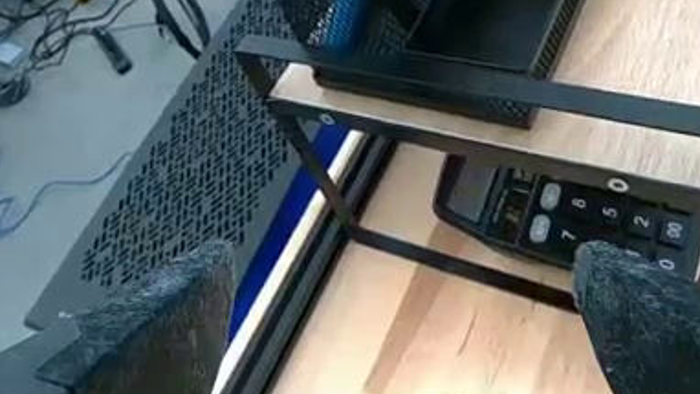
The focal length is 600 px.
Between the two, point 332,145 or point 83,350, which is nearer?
point 83,350

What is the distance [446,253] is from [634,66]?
6.96 inches

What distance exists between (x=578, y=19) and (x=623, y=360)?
0.646ft

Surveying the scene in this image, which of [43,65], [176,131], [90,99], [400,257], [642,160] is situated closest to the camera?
[642,160]

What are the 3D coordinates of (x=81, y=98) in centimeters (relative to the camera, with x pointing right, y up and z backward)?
(-82.4, 30.4, -180.9)

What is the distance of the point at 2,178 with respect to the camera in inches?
67.57

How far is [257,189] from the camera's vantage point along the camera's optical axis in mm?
656

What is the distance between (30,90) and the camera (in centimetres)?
192.7

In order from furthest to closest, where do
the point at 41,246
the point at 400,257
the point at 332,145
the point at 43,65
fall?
the point at 43,65
the point at 41,246
the point at 332,145
the point at 400,257

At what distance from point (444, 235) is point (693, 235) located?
0.141 meters

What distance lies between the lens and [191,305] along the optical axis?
87 mm

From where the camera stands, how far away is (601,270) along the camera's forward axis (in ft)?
0.324

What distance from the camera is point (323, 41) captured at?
249 millimetres

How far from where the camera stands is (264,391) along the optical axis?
14.29 inches

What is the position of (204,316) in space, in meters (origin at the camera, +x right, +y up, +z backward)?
(-0.022, -0.018, -0.092)

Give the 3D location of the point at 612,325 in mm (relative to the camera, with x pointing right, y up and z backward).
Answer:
(42, -21, -95)

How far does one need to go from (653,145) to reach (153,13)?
78.48 inches

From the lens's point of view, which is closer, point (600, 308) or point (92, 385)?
point (92, 385)

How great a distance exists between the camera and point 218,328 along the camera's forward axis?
0.325 ft

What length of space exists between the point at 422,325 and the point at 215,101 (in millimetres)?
497

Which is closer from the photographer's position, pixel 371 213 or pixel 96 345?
pixel 96 345

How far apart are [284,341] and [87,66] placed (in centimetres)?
180.1

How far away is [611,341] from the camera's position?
0.096 m
